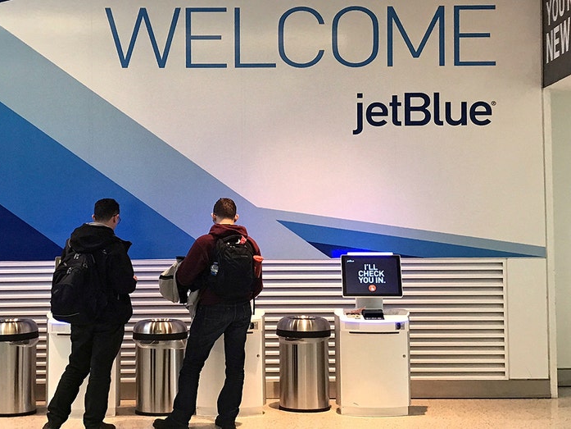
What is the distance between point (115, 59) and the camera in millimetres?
6557

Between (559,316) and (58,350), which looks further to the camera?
(559,316)

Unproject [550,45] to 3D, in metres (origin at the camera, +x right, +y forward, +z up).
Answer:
(2.13, 6.48, 1.36)

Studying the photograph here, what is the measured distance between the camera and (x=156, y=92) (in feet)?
21.5

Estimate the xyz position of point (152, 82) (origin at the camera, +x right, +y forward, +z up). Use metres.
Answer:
(-1.11, 6.56, 1.10)

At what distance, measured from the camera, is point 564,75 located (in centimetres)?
615

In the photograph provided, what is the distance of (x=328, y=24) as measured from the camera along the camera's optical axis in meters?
6.66

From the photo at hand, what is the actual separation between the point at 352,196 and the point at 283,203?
0.58 m

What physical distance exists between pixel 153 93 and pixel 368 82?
1796 mm

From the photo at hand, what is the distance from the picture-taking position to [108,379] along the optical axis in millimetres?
5192

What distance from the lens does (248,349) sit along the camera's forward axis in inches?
234

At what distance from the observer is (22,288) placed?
21.3 ft

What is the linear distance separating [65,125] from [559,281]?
4.54 metres

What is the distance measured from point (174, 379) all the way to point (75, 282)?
1.43 meters

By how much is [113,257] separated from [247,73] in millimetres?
2234

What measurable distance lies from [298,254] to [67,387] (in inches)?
89.9

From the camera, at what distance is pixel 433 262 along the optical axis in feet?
21.9

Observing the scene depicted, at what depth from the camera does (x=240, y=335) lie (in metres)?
5.46

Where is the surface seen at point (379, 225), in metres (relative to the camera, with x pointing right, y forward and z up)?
(0.78, 6.64, -0.10)
